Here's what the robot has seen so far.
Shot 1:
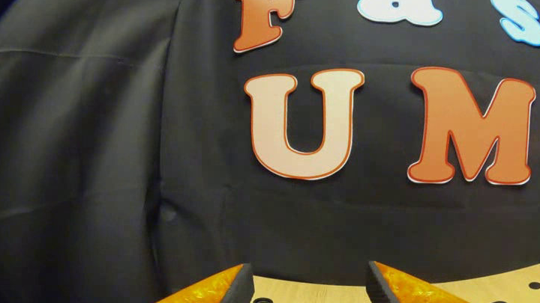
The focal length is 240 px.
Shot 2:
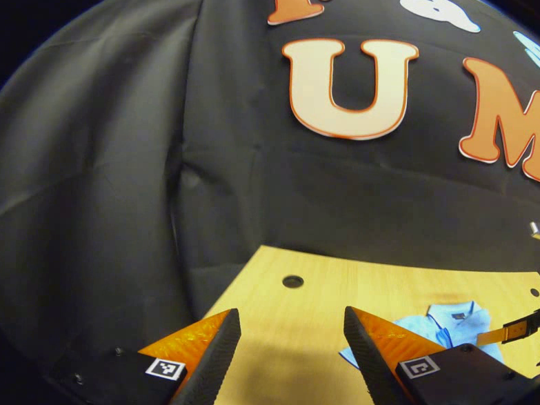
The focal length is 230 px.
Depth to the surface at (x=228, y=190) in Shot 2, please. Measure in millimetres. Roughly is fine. 619 millimeters
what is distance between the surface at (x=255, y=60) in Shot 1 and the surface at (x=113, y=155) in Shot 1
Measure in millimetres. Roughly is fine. 536 millimeters
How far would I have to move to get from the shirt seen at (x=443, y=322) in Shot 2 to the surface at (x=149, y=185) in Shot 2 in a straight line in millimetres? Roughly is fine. 773 millimeters
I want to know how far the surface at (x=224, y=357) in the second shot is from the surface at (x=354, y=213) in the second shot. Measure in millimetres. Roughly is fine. 504 millimeters
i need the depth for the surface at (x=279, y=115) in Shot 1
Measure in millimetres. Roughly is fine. 654 millimeters
